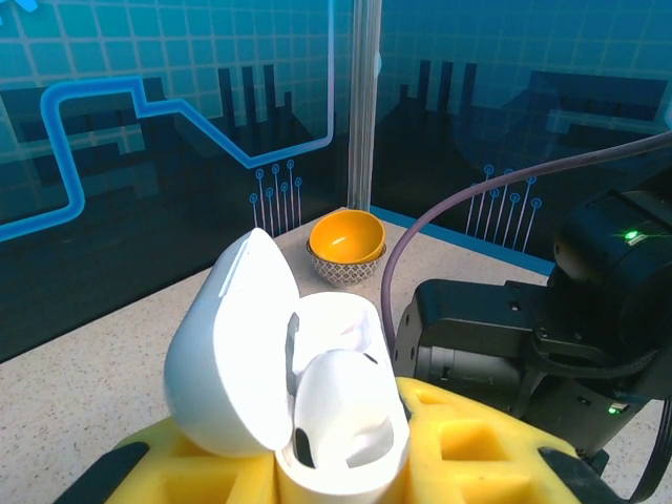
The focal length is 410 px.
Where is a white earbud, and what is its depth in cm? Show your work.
Pixel: (343, 404)
Opposite edges: (294, 409), (390, 409)
Size in pixels = 390 - 294 = 96 px
True size: about 1.4 cm
Depth = focal length * true size / size in pixels = 410 * 1.4 / 96 = 6.0 cm
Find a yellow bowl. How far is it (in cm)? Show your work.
Pixel: (349, 236)
Opposite edges: (310, 236), (384, 236)
Size in pixels = 384 - 310 = 74 px
True size: about 11.1 cm
Depth = focal length * true size / size in pixels = 410 * 11.1 / 74 = 61.5 cm
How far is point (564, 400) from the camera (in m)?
0.20
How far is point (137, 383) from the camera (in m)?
0.45
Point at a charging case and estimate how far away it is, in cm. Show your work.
Pixel: (246, 341)
Opposite edges: (188, 309), (407, 456)
Size in pixels = sqrt((407 - 188)^2 + (456 - 309)^2) = 264 px
True size: about 3.9 cm
Depth = focal length * true size / size in pixels = 410 * 3.9 / 264 = 6.1 cm
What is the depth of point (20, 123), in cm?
42.6
